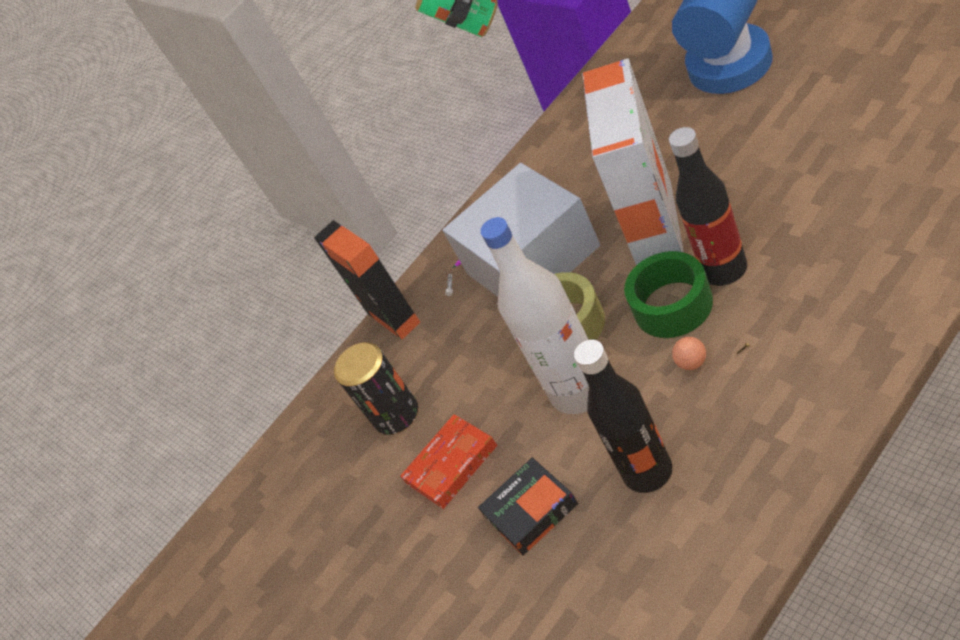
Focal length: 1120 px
For pixel (516, 163) versus the ball near (689, 353), closer to the camera is the ball near (689, 353).
From where the picture was taken, the box near (448, 461) is about 1.4 meters away.
In this photo, of pixel (37, 483) and pixel (343, 252), the one closer to the camera is pixel (343, 252).
